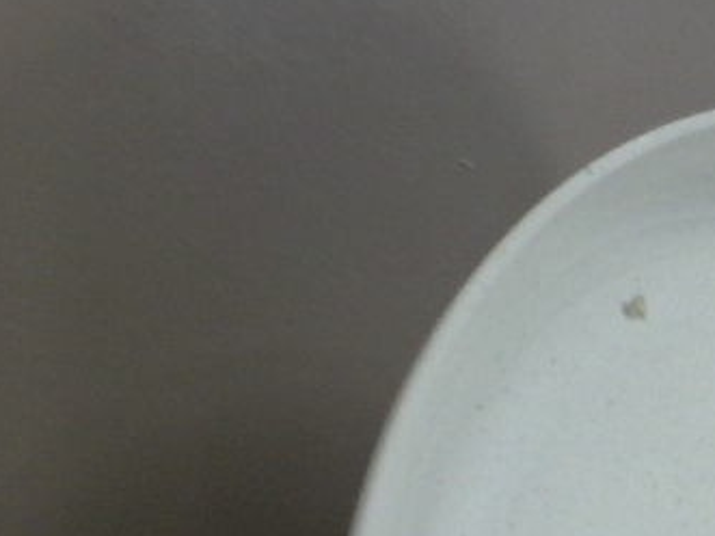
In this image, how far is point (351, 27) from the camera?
22.3cm

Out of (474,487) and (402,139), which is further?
(402,139)

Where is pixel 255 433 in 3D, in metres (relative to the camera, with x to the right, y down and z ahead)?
(-0.021, 0.034, 0.207)

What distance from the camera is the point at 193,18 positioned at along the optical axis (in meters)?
0.207

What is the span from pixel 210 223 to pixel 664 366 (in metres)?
0.093

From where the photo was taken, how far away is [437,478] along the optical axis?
0.179 m

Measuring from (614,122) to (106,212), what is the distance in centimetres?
13.0

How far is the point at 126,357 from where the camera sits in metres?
0.197

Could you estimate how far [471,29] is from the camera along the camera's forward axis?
23.8 cm

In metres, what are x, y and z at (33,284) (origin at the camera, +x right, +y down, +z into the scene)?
(-0.062, 0.003, 0.190)

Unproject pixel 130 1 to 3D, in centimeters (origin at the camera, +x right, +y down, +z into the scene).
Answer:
(-4.7, -5.5, 20.2)

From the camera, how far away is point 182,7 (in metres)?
0.206

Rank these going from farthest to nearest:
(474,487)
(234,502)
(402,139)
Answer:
(402,139)
(234,502)
(474,487)

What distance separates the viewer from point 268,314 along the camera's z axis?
0.691ft

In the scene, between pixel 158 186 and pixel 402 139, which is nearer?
pixel 158 186

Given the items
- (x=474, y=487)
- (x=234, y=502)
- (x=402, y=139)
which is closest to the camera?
(x=474, y=487)

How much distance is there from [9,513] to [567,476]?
10.3 cm

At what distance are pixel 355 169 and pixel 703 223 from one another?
2.80 inches

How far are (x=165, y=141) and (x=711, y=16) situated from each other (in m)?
0.155

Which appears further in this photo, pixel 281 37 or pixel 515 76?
pixel 515 76

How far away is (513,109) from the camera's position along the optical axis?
0.791 ft

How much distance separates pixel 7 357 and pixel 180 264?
0.038 metres

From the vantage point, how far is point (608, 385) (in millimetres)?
195
